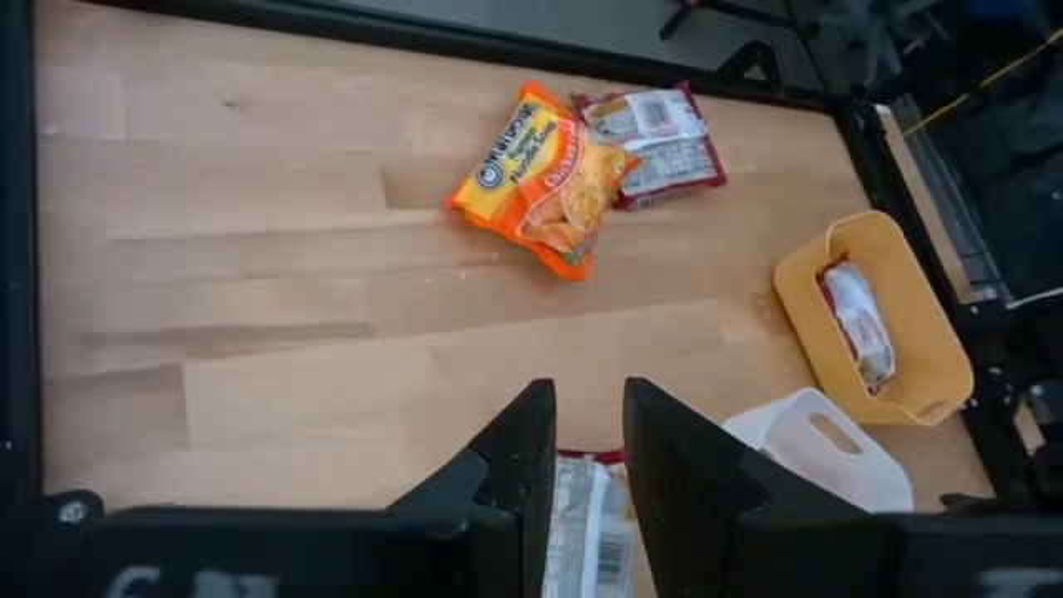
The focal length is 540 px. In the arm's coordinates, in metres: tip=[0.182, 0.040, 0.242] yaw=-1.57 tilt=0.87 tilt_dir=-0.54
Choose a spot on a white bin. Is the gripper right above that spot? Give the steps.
White bin: pixel (857, 472)
Spot straight below the gripper: (327, 473)
Offset right in the picture ≈ 0.409 m
Offset up in the picture ≈ 0.007 m
Picture right, in the arm's axes = (cos(yaw), sin(yaw)) = (cos(-1.57), sin(-1.57)) = (0.001, -1.000)
Picture up, in the arm's axes = (-sin(yaw), cos(yaw)) = (1.000, 0.001)
Move = offset right × picture right + offset up × picture up = 0.409 × (0.001, -1.000) + 0.007 × (1.000, 0.001) = (0.007, -0.409) m
New position = tip + move = (0.182, 0.040) + (0.007, -0.409) = (0.189, -0.369) m
Length of the move = √(0.007² + (-0.409)²) = 0.409 m
Lined up (within 0.02 m)? 0.409 ≥ 0.02, so no
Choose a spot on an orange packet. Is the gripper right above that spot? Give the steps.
Orange packet: pixel (537, 193)
Spot straight below the gripper: (327, 473)
Offset right in the picture ≈ 0.116 m
Offset up in the picture ≈ 0.204 m
Picture right, in the arm's axes = (cos(yaw), sin(yaw)) = (cos(-1.57), sin(-1.57)) = (0.001, -1.000)
Picture up, in the arm's axes = (-sin(yaw), cos(yaw)) = (1.000, 0.001)
Move = offset right × picture right + offset up × picture up = 0.116 × (0.001, -1.000) + 0.204 × (1.000, 0.001) = (0.204, -0.116) m
New position = tip + move = (0.182, 0.040) + (0.204, -0.116) = (0.386, -0.076) m
Length of the move = √(0.204² + (-0.116)²) = 0.235 m
Lined up (within 0.02 m)? 0.235 ≥ 0.02, so no
